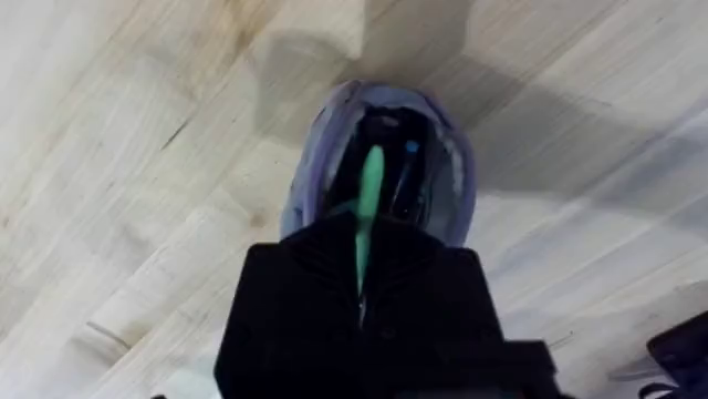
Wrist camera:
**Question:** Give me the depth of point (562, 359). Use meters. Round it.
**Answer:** It's about 0.35 meters away.

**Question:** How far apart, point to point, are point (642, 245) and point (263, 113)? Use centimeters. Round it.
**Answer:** Around 29 centimeters.

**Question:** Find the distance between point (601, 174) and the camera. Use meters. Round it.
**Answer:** Estimated at 0.27 meters.

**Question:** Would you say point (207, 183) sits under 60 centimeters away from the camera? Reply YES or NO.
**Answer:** YES

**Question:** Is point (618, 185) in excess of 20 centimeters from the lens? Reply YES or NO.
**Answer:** YES

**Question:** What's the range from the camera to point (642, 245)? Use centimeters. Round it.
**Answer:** Somewhere near 29 centimeters.

